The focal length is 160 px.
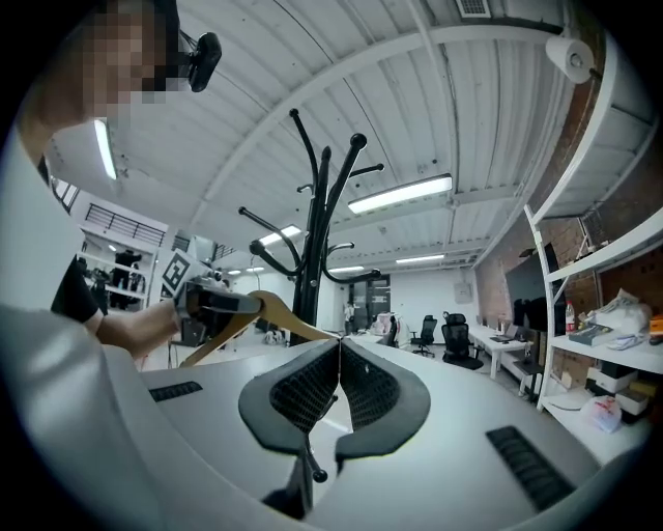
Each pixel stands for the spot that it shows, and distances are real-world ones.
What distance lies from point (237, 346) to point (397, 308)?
4.73 m

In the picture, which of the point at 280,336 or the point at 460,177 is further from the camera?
the point at 280,336

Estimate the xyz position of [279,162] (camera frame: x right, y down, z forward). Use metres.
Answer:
(-0.711, -1.252, 1.655)

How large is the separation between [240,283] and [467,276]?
25.461ft

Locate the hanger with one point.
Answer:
(265, 309)

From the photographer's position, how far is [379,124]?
116.7 centimetres

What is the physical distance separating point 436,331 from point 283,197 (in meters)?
5.25

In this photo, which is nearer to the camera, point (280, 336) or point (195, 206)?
point (195, 206)

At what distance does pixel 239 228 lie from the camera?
338.7 centimetres

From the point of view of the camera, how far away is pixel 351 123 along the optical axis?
46.85 inches

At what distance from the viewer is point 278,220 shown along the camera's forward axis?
3.02 meters

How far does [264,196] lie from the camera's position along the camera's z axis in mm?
2284

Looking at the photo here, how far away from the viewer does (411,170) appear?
5.419 ft

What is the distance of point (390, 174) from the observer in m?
1.78

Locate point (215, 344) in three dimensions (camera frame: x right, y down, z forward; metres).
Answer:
(-0.206, 0.137, 0.209)

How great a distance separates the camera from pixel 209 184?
1.90 m

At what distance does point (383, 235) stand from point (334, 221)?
122.4 cm

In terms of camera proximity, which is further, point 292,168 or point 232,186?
point 232,186
